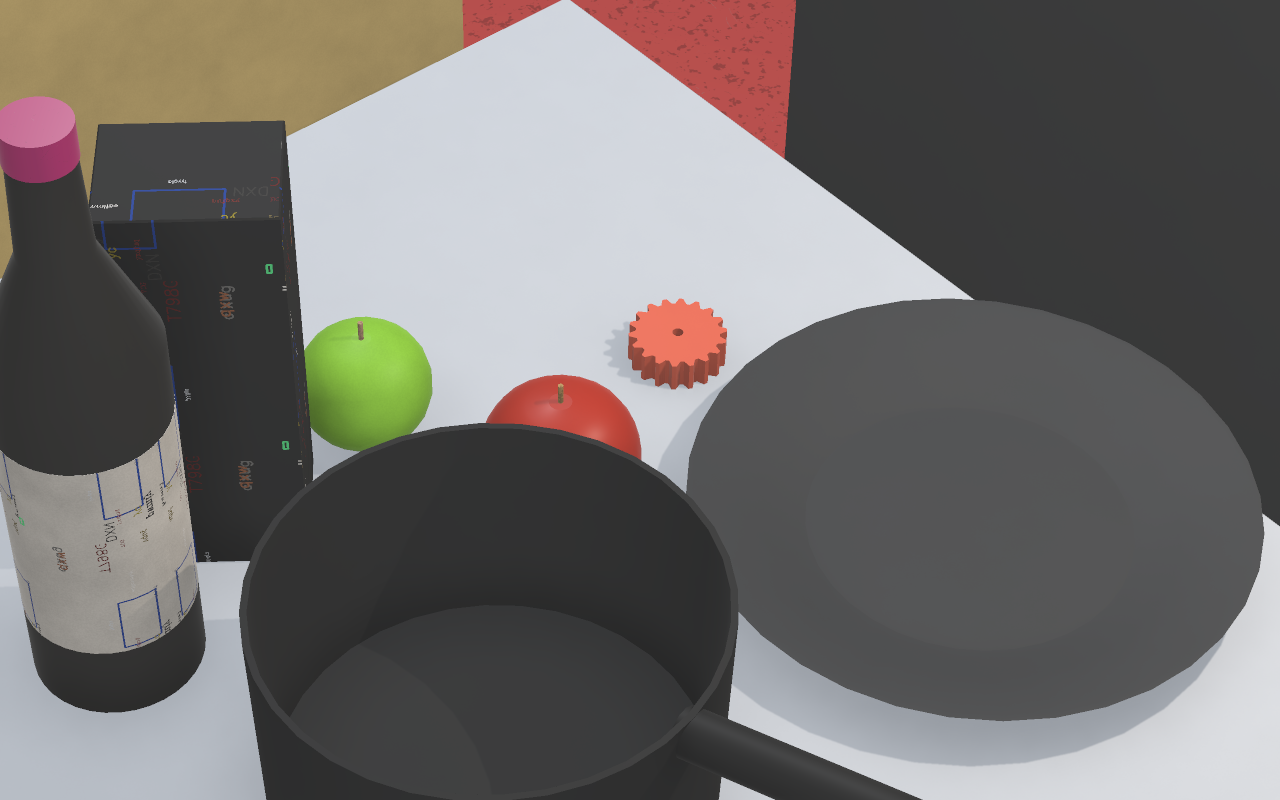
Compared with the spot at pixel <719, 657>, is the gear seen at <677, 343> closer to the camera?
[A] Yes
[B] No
B

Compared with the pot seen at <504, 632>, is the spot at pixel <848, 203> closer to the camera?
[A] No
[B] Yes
A

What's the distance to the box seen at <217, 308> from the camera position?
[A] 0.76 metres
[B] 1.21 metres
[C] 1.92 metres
B

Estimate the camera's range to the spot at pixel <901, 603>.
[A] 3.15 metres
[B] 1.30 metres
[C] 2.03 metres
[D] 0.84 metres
B

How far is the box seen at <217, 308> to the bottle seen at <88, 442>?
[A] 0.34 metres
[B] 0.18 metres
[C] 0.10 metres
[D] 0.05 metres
C

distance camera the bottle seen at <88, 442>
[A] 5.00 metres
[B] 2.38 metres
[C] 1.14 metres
C

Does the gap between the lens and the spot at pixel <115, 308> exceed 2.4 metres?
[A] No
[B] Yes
A

